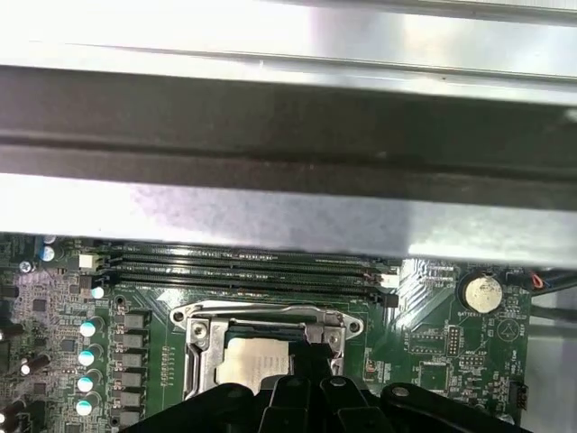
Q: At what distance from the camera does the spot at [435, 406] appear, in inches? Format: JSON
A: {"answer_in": 4.0}
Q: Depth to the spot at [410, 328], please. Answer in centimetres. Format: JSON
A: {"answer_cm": 19.5}
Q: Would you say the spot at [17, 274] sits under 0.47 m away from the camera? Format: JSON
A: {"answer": true}
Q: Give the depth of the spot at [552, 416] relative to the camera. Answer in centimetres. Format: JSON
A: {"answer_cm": 21.2}
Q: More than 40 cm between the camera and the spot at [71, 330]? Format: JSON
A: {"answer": false}
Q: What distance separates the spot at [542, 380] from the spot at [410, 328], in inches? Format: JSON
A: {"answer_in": 3.7}
